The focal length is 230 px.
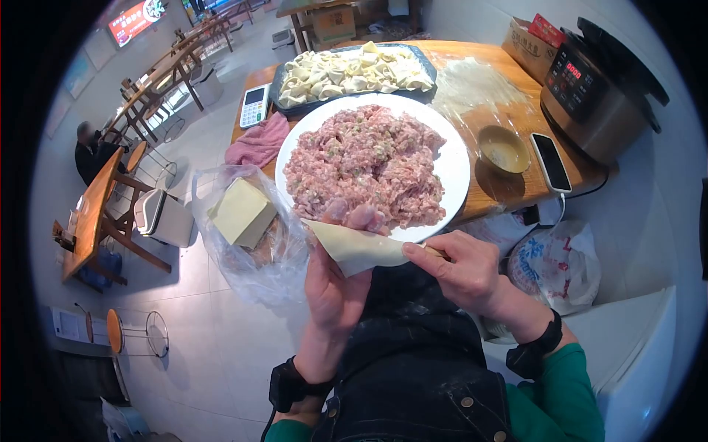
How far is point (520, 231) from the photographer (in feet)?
2.635

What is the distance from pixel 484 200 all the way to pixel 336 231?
31.2 centimetres

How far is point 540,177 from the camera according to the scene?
0.414 m

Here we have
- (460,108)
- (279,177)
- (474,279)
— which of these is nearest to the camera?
(474,279)

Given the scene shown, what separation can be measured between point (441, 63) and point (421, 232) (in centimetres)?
59.1

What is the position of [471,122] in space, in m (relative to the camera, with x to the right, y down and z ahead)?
(0.229, -0.252, 0.452)

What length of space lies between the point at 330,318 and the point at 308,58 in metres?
0.665

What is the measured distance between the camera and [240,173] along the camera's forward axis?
1.194 ft

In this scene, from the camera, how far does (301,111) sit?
0.455 metres

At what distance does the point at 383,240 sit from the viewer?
8.26 inches

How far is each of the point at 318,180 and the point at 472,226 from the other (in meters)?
0.738

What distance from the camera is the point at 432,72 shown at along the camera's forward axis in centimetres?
47.0

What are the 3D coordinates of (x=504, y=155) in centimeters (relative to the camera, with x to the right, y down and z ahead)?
(26.6, -15.3, 38.7)

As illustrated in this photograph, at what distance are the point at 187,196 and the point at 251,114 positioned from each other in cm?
146.6

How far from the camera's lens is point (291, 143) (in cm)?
40.5

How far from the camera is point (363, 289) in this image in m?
0.246

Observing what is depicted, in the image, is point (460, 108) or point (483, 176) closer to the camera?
point (483, 176)

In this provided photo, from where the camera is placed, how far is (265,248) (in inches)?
14.17

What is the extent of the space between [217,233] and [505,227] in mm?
946

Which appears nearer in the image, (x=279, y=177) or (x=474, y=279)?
(x=474, y=279)

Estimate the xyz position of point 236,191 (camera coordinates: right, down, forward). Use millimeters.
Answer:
(-245, -69, 348)

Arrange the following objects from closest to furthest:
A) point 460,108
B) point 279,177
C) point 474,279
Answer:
point 474,279, point 279,177, point 460,108
